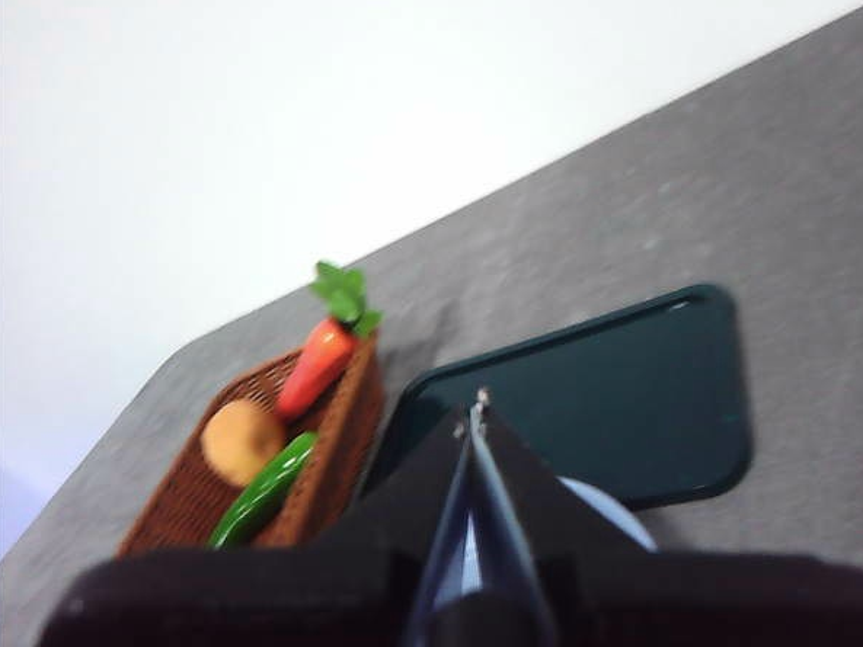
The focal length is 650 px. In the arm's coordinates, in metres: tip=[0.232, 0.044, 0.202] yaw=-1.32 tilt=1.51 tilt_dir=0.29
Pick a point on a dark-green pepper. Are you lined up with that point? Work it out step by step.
Dark-green pepper: pixel (267, 492)
Spot straight below the gripper: below the image
Gap right in the image ≈ -0.259 m
Gap up in the image ≈ 0.278 m
Image right, in the arm's axes = (cos(yaw), sin(yaw)) = (cos(-1.32), sin(-1.32)) = (0.248, -0.969)
Image up, in the arm's axes = (-sin(yaw), cos(yaw)) = (0.969, 0.248)
Move = gap right × image right + gap up × image up = -0.259 × (0.248, -0.969) + 0.278 × (0.969, 0.248) = (0.205, 0.320) m
Goal = tip + move = (0.232, 0.044) + (0.205, 0.320) = (0.437, 0.364) m
Distance to move = √(0.205² + 0.320²) = 0.380 m
Lined up (within 0.02 m)? 0.380 ≥ 0.02, so no
